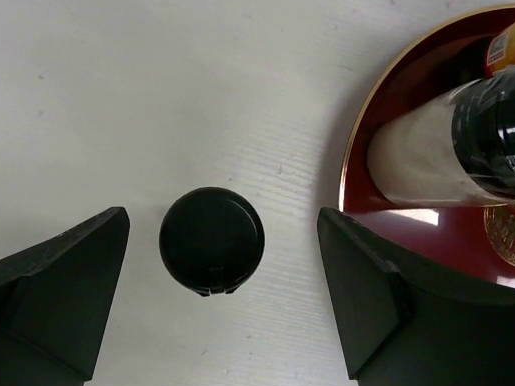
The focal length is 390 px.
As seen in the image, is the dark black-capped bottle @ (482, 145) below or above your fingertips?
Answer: Above
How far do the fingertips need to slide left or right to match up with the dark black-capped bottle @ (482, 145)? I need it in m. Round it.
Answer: Right 0.11 meters
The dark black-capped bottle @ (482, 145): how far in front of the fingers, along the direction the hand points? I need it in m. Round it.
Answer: Approximately 0.03 meters
